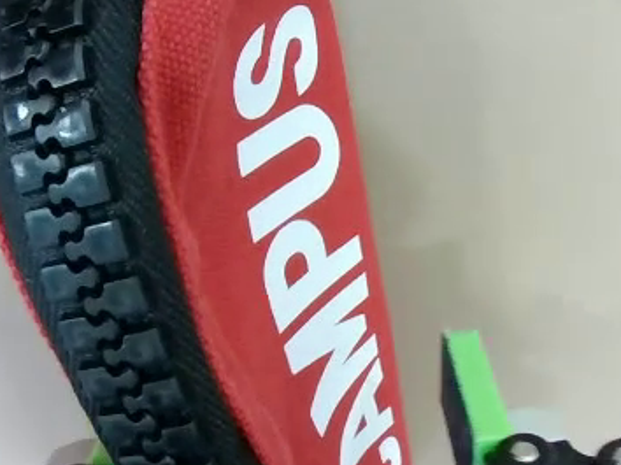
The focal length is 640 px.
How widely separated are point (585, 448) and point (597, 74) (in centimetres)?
14.9

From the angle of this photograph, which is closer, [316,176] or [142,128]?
[142,128]

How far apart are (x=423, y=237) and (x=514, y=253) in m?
0.032

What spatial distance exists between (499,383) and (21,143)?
0.187 meters

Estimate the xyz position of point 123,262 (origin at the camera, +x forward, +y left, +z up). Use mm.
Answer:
(84, 25, -4)

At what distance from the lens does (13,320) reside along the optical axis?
198 millimetres

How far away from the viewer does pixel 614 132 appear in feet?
0.616

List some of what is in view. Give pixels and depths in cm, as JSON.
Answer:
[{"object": "red pouch", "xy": [202, 113], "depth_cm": 9.9}]

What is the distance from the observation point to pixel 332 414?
0.533ft

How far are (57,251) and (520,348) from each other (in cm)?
17.4

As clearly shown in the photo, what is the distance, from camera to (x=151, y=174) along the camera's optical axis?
8.4 cm

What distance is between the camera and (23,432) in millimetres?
216

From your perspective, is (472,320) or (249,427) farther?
(472,320)

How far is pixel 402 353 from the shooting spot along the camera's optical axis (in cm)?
21.1

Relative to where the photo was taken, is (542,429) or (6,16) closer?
(6,16)

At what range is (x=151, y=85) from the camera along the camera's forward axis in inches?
3.26

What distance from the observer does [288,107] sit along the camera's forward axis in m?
0.139

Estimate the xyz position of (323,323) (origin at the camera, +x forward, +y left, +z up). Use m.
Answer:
(0.159, -0.003, -0.023)
